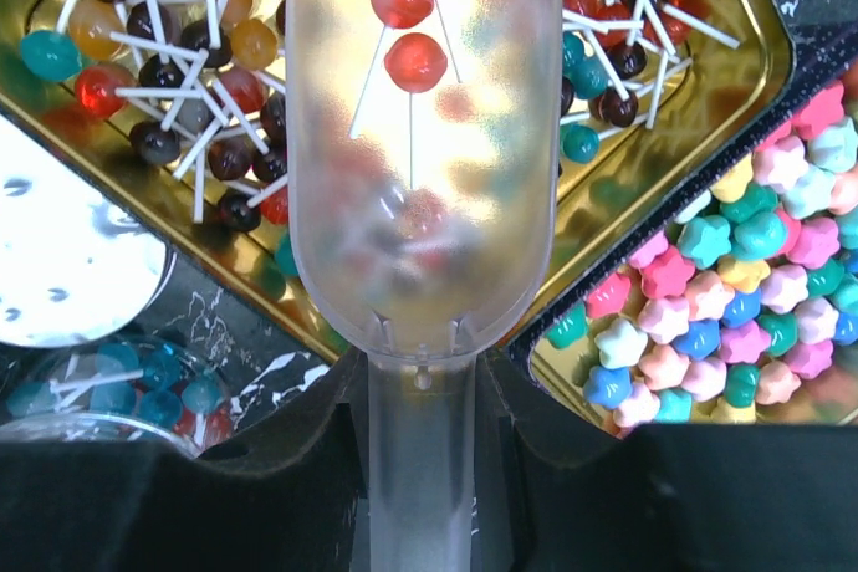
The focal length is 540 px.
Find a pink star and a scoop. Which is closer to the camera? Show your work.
Pink star: pixel (662, 363), depth: about 25.1 cm
Scoop: pixel (420, 189), depth: about 11.2 cm
Comparison: 11.2 < 25.1
Closer to the camera: scoop
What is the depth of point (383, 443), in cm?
11.8
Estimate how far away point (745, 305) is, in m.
0.247
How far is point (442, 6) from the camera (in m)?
0.107
